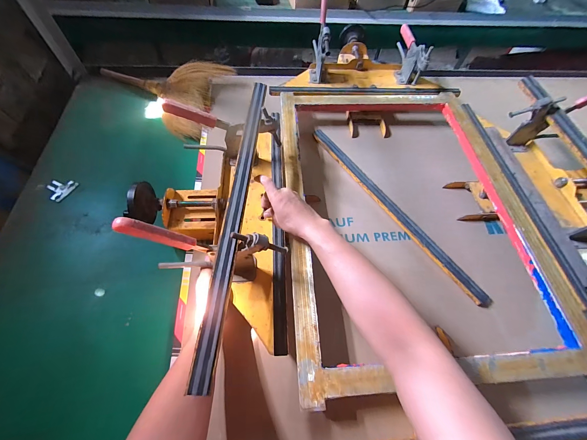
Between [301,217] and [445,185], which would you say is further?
[445,185]

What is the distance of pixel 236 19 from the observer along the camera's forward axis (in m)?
1.182

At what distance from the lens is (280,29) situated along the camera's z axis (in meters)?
1.950

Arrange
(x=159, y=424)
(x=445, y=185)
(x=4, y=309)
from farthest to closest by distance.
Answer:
(x=445, y=185)
(x=4, y=309)
(x=159, y=424)

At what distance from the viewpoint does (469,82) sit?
39.02 inches

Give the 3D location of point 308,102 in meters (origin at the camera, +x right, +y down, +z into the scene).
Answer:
(0.043, -0.341, 0.731)

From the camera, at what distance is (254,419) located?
433mm

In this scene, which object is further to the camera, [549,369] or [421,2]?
[421,2]

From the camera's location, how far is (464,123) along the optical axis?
707 millimetres

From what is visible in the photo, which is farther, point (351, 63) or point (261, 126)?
point (351, 63)

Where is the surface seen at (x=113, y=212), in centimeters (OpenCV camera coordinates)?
(-44.7, -1.8, 62.5)

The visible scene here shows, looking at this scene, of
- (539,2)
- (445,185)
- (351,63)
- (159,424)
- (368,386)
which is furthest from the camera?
(539,2)

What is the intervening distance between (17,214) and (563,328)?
1176mm

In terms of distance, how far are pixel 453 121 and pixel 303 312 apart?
680mm

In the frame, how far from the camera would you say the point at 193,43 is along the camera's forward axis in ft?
7.014

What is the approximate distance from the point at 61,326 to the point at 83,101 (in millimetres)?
675

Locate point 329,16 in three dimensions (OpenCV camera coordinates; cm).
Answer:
(17.5, -100.0, 123.6)

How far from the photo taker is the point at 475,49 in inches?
69.66

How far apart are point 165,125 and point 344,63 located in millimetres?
625

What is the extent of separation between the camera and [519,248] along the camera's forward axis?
0.536 metres

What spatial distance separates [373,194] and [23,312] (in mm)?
798

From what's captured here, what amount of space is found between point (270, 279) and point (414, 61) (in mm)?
769

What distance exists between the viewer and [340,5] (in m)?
1.198
